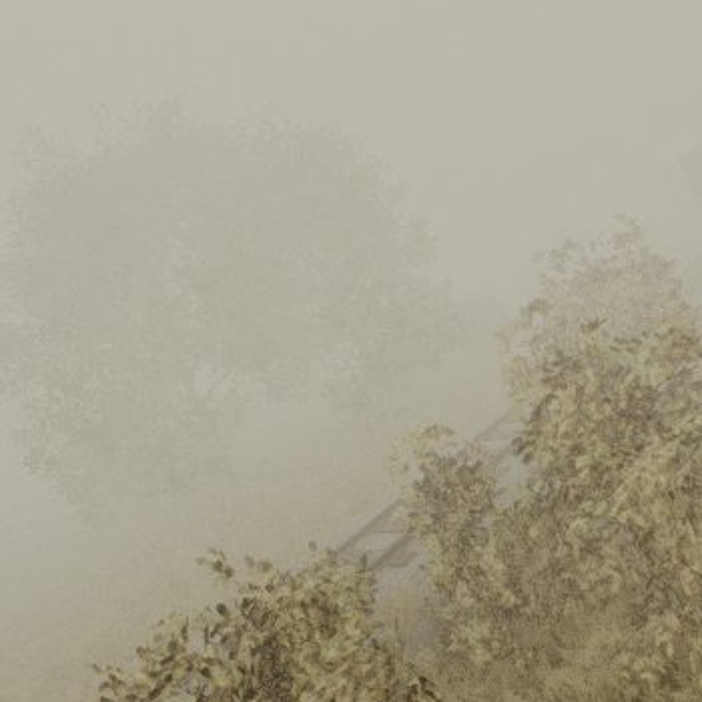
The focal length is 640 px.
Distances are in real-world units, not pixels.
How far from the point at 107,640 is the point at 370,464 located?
831 cm

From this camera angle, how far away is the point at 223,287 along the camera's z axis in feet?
77.8

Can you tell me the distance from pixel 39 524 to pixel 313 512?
27.4 m

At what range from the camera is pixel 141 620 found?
16771mm

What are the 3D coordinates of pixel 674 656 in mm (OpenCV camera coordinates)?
(3641, 3384, 7163)

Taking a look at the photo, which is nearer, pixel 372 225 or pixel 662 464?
pixel 662 464

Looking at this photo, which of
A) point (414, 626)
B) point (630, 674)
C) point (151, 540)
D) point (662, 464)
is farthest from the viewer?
point (151, 540)

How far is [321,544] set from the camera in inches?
586

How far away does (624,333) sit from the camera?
47.9ft

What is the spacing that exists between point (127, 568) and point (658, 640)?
1728cm

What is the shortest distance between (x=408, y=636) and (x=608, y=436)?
448 cm

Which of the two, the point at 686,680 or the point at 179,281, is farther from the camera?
the point at 179,281

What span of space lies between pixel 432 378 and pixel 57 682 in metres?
19.6

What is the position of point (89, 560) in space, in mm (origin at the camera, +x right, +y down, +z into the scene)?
(-8821, 7037, 23921)

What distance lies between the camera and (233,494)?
76.7 feet

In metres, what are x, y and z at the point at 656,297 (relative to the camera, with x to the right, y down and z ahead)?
(6.58, -1.16, 13.10)

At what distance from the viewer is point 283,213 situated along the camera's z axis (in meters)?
22.9

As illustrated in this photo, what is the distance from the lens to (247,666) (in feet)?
19.9

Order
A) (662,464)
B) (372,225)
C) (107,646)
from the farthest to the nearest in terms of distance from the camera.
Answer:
(372,225), (107,646), (662,464)

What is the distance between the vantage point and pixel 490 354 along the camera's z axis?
96.0ft

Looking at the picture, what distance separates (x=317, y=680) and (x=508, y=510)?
3225 millimetres

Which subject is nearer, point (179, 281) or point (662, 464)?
point (662, 464)

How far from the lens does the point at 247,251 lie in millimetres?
21931
